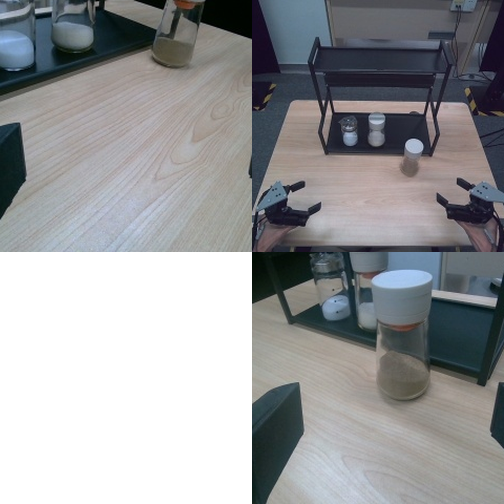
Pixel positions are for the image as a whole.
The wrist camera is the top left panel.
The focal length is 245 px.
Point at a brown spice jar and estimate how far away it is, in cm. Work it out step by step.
Location: (179, 26)
Edge pixels: (162, 17), (198, 26)
Size in the image = sqrt((198 - 162)^2 + (26 - 17)^2) = 37 px
Physical size ≈ 5.5 cm
Distance from the camera = focal length * physical size / size in the image = 245 * 5.5 / 37 = 36.4 cm
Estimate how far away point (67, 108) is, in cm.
26.4
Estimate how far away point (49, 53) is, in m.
0.35
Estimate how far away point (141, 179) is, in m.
0.20
